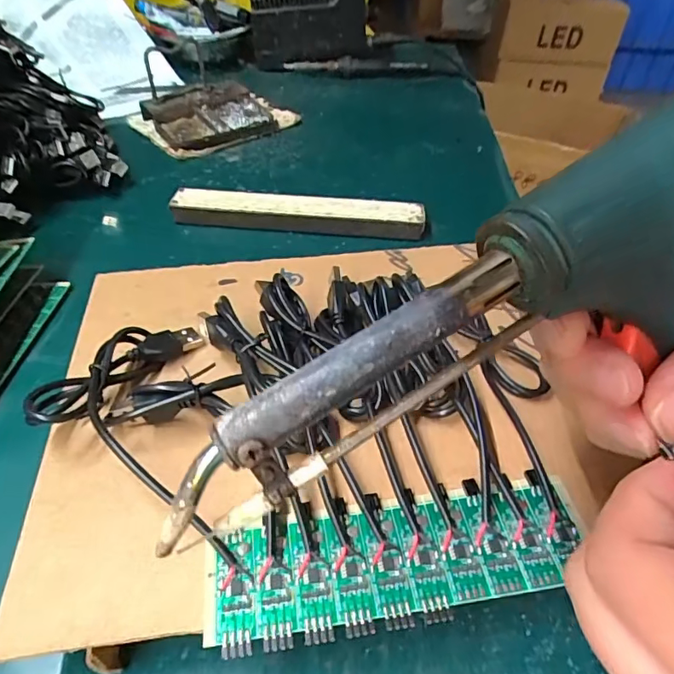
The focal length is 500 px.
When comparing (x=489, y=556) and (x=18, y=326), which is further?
(x=18, y=326)

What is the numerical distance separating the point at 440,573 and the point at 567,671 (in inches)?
2.58

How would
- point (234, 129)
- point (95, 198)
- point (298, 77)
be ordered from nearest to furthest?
point (95, 198) < point (234, 129) < point (298, 77)

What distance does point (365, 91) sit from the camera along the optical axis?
2.090 ft

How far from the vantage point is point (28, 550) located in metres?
0.183

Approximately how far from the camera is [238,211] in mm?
399

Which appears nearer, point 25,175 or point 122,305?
point 122,305

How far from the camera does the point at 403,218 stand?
38.9 cm

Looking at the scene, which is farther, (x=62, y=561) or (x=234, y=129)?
(x=234, y=129)

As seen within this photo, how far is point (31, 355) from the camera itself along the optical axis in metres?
0.297

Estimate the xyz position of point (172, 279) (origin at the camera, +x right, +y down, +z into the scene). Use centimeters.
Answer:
(-9.8, -3.5, 30.0)

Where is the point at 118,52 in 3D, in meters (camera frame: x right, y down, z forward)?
(-0.274, -0.356, 0.636)

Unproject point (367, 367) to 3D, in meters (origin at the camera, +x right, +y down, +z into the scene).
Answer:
(0.007, 0.007, 0.116)

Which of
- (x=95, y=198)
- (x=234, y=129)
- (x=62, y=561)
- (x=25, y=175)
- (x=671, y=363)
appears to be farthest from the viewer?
(x=234, y=129)

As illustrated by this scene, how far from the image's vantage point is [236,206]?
397 millimetres

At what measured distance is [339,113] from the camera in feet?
1.918

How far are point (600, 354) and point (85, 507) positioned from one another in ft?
0.629

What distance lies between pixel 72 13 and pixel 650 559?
77.3 centimetres

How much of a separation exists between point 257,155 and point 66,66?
32.5 cm

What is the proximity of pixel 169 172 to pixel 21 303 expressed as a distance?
201 mm

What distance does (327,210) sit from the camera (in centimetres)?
39.5

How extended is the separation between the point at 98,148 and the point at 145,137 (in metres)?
0.068

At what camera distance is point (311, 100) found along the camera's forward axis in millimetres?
602
